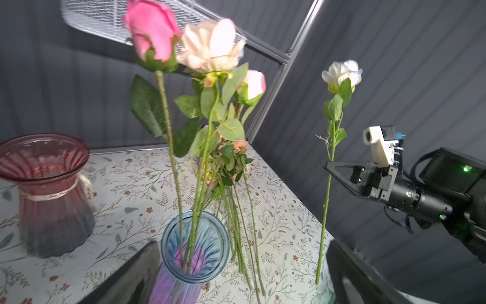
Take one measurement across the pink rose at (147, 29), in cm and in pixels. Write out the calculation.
True span ~ 4.5 cm
Edge pixels: (132, 36), (174, 18)
Span in pixels = sqrt((174 - 132)**2 + (36 - 18)**2) = 46 px
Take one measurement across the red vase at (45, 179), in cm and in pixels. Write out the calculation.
True span ~ 21.7 cm
Edge pixels: (42, 134), (51, 256)
Span in pixels = sqrt((51 - 42)**2 + (256 - 134)**2) = 122 px
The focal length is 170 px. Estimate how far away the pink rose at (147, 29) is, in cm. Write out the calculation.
Distance = focal length * true span / span in pixels = 170 * 4.5 / 46 = 16.6 cm
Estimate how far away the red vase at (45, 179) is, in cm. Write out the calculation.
Distance = focal length * true span / span in pixels = 170 * 21.7 / 122 = 30.2 cm
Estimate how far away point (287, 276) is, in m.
0.509
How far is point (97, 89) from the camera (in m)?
0.473
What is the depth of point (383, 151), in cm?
33.1
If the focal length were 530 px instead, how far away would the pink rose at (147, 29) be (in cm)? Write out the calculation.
Distance = focal length * true span / span in pixels = 530 * 4.5 / 46 = 51.8 cm
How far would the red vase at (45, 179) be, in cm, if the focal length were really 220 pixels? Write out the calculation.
Distance = focal length * true span / span in pixels = 220 * 21.7 / 122 = 39.1 cm
